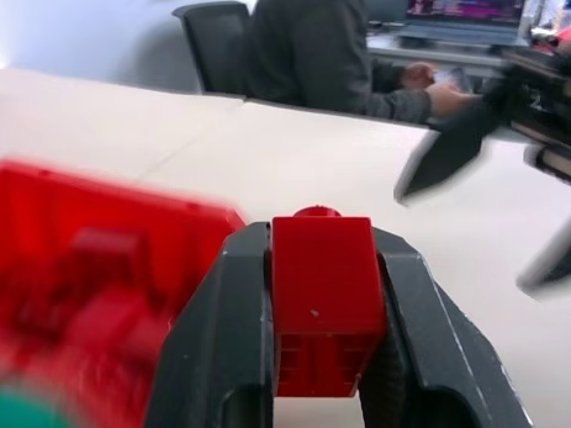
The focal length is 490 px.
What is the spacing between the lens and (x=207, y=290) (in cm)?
7.0

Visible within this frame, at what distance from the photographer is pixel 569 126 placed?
7.35 inches

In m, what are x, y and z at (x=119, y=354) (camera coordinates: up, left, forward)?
(-0.062, 0.073, 0.213)

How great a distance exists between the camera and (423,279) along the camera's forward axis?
0.075m

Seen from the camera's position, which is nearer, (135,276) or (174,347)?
(174,347)

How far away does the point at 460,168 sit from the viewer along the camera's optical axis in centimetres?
23.4

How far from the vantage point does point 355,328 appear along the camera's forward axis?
66 mm

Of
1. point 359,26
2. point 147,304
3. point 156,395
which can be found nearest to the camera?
point 156,395

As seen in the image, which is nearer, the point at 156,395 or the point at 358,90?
the point at 156,395

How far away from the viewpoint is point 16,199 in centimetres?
29.3

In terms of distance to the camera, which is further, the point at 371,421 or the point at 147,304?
the point at 147,304

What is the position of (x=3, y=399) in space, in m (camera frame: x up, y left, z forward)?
(-0.052, 0.078, 0.133)

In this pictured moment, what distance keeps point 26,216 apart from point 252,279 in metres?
0.273

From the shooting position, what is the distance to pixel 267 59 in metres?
0.968

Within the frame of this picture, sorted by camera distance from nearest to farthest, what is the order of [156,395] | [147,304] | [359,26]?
[156,395] → [147,304] → [359,26]

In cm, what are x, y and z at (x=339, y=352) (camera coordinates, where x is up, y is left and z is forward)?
(-2.0, -0.8, 7.1)

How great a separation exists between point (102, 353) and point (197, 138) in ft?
1.279

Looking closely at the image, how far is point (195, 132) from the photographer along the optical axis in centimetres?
59.0

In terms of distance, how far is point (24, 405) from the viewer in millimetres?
131

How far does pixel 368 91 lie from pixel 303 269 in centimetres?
89.0

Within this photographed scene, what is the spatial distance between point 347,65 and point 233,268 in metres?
0.868

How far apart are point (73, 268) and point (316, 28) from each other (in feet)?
2.403

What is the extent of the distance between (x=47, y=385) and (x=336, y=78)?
82.6 centimetres
